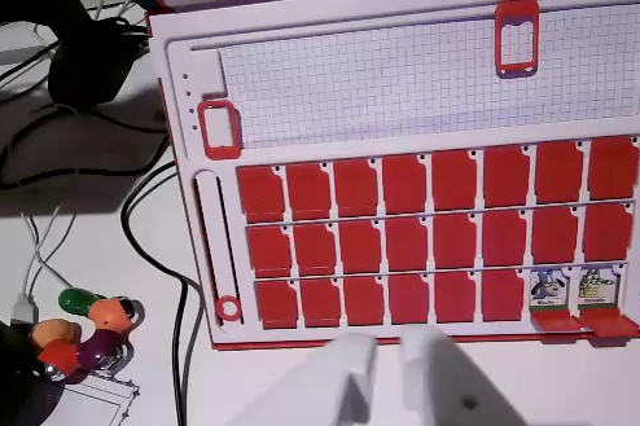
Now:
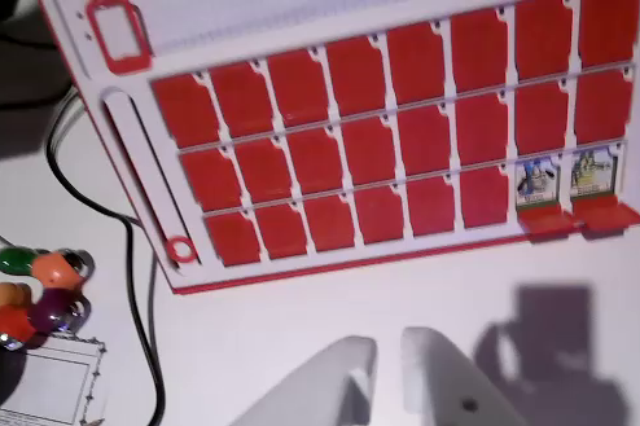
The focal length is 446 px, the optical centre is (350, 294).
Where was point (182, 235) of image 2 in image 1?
[232, 295]
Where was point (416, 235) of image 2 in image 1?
[439, 321]
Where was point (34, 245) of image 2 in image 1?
[93, 291]
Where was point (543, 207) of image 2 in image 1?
[554, 311]
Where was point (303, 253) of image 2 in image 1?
[336, 325]
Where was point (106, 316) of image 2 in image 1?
[145, 363]
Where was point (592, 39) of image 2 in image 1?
[600, 178]
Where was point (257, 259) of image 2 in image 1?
[294, 325]
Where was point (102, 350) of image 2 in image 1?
[136, 393]
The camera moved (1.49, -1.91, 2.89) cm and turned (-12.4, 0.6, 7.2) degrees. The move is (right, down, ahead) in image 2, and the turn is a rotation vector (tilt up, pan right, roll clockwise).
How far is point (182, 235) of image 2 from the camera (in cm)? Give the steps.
Match in image 1: (232, 295)
Lens distortion: small
Without the rotation = (232, 295) rotated by (12.4, -0.6, -7.2) degrees = (220, 213)
Disparity in x = 220 − 182 = 38 px
Pixels from centre = 220 − 350 = -130 px
Depth = (focal length × move right − pixels from centre × move ahead) ÷ disparity = (446 × 1.49 − (-130) × 2.89) ÷ 38 = (664.54 − (-375.7)) ÷ 38 = 1040.24 ÷ 38 = 27.4 cm
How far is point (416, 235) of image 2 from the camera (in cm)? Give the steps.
Match in image 1: (439, 321)
Lens distortion: small
Without the rotation = (439, 321) rotated by (12.4, -0.6, -7.2) degrees = (432, 213)
Disparity in y = 213 − 235 = -22 px
Pixels from centre = 213 − 294 = -81 px
Depth = (focal length × move down − pixels from centre × move ahead) ÷ disparity = (446 × (-1.91) − (-81) × 2.89) ÷ (-22) = (-851.86 − (-234.09)) ÷ (-22) = -617.77 ÷ (-22) = 28.1 cm
